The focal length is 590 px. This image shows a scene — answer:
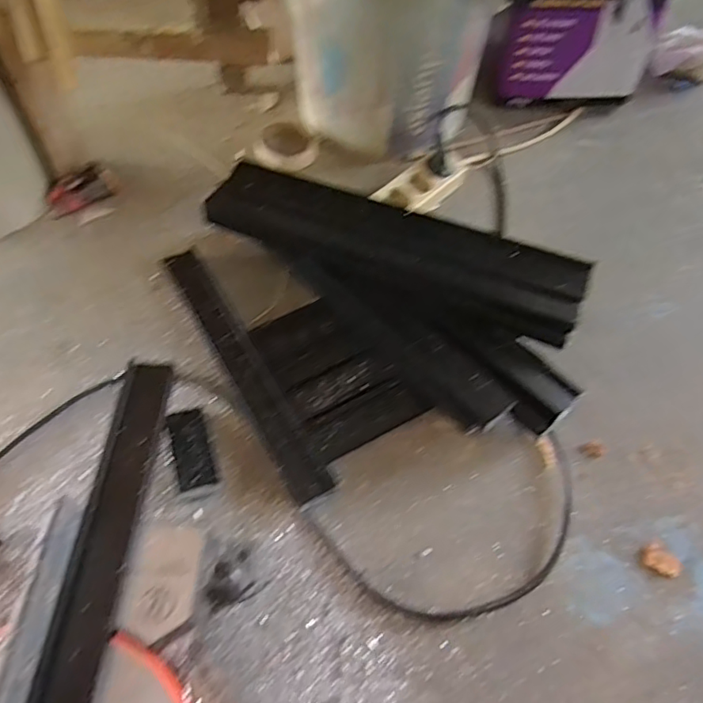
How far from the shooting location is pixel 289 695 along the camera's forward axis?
0.508m

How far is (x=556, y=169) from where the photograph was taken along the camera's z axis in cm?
89.8

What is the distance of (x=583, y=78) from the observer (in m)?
0.930

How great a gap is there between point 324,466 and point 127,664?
24.1cm

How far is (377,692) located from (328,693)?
42mm

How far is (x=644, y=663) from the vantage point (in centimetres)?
53.5

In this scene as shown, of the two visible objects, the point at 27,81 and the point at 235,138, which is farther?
the point at 235,138

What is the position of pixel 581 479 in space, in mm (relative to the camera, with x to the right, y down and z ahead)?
(240, 133, 621)

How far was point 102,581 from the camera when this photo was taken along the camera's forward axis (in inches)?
18.74

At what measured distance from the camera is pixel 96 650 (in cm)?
45.2

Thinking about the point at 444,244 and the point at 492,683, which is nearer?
the point at 492,683

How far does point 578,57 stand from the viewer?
2.960ft

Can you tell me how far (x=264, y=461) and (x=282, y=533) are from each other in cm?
7.8

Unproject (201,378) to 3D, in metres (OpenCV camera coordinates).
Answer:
(-0.170, 0.031, 0.671)

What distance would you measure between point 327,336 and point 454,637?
0.341 meters

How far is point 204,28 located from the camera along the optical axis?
86.1 cm

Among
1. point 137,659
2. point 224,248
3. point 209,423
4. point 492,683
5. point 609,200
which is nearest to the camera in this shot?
point 137,659

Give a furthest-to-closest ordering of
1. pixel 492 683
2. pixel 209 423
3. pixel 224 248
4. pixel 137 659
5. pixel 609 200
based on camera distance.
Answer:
pixel 609 200
pixel 224 248
pixel 209 423
pixel 492 683
pixel 137 659

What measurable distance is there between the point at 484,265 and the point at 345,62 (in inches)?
13.43

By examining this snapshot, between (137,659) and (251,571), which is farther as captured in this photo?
(251,571)

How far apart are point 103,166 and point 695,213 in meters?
0.838

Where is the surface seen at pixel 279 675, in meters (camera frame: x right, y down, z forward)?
(-0.063, 0.280, 0.517)

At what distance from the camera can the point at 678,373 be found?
69.4 cm
